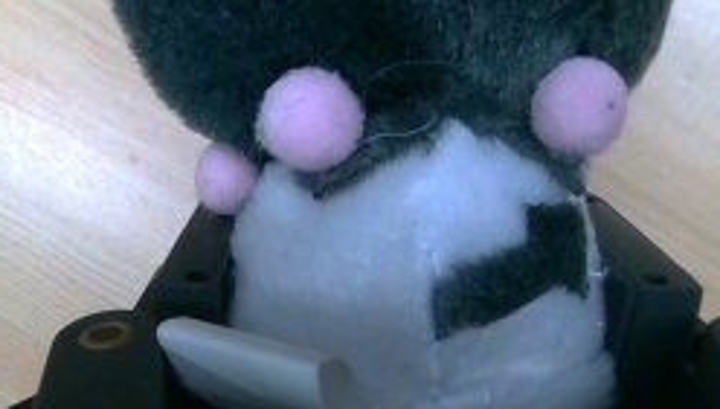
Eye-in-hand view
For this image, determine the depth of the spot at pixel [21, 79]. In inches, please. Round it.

7 in.

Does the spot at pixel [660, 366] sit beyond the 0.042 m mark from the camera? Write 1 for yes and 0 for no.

1

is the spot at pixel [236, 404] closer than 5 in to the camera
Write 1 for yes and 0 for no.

1

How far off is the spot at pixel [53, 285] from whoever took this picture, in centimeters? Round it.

19 cm.

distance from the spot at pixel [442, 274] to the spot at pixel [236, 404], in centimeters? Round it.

3 cm.

